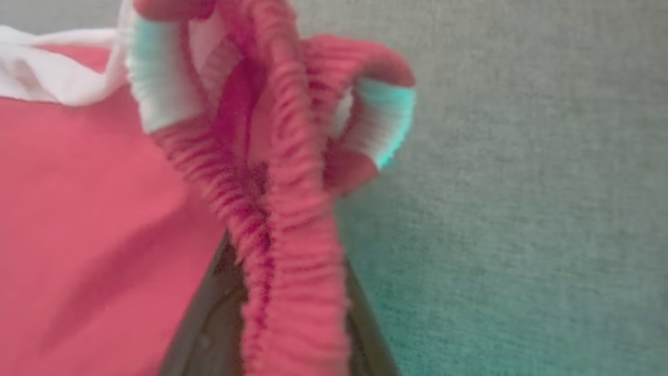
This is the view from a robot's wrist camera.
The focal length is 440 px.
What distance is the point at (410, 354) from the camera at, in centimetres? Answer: 12.8 cm from the camera.
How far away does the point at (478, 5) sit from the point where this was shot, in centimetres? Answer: It's about 16.9 cm away.
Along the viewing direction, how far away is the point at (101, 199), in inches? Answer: Estimated at 6.3 in.
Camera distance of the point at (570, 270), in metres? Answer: Around 0.128 m.
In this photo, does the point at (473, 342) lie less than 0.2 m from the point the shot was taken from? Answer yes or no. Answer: Yes.
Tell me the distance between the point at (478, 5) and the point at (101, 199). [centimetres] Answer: About 16.3 cm.
